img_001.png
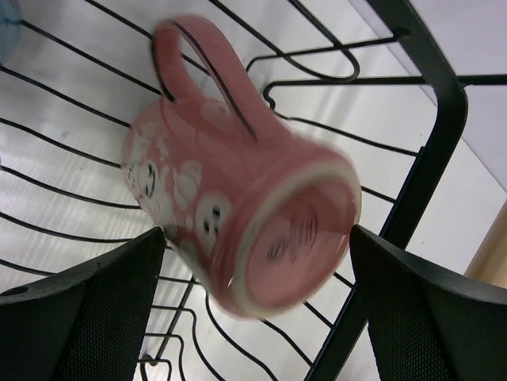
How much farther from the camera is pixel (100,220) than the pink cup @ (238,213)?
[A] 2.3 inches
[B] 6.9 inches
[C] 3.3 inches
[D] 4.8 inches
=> D
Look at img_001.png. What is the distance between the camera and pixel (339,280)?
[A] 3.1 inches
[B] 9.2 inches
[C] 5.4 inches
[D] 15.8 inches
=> D
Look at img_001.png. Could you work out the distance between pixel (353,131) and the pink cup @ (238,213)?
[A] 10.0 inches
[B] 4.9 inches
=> A
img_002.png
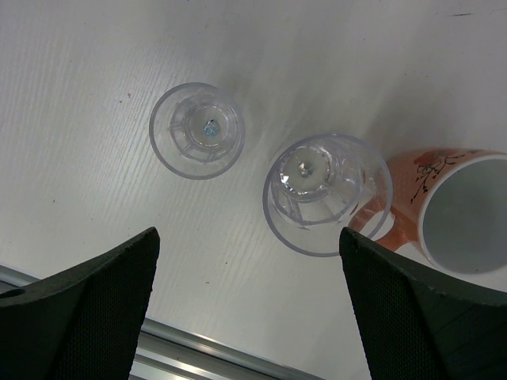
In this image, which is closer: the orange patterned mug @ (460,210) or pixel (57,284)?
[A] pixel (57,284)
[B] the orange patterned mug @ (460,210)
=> A
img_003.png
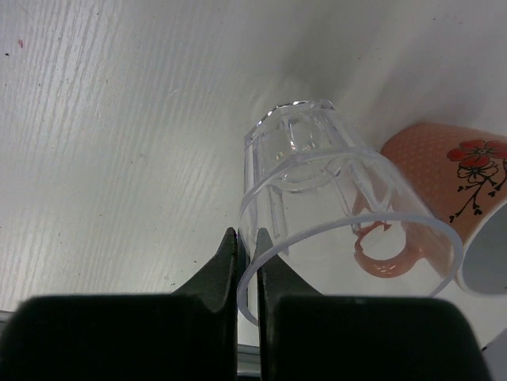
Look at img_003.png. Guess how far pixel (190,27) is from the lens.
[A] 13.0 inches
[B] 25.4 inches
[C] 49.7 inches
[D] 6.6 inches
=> D
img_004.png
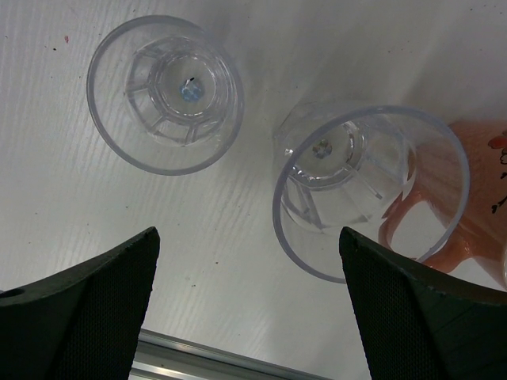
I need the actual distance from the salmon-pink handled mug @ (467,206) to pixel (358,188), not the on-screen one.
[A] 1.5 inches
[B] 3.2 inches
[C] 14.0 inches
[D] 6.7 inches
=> B
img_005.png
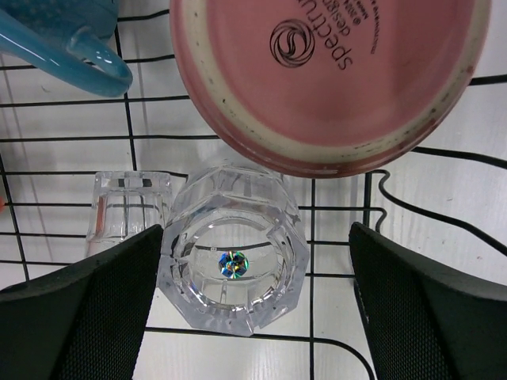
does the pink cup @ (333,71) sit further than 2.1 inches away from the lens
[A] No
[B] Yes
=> B
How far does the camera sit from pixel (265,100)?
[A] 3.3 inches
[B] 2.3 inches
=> A
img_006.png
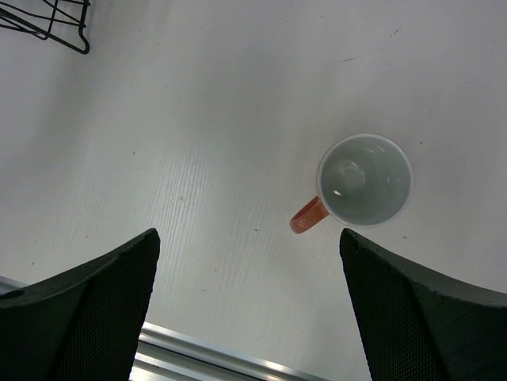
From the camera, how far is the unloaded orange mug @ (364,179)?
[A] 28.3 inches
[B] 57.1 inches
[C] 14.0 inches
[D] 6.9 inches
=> C
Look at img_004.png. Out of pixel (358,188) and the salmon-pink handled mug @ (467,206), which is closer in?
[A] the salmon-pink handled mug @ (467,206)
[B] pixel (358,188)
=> A
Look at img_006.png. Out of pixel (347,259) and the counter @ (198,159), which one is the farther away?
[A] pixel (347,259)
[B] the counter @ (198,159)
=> B
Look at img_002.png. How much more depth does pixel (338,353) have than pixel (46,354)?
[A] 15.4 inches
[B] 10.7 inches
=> B
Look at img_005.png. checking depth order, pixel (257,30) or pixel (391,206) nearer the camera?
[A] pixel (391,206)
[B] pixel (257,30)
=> B
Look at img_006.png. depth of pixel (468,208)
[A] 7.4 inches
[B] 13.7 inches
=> B
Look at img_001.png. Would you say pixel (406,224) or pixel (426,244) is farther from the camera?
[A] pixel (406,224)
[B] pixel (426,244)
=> B
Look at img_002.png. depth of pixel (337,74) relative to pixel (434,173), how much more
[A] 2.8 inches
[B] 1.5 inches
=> A
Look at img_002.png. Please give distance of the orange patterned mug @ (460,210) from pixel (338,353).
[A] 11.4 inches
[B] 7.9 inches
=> B
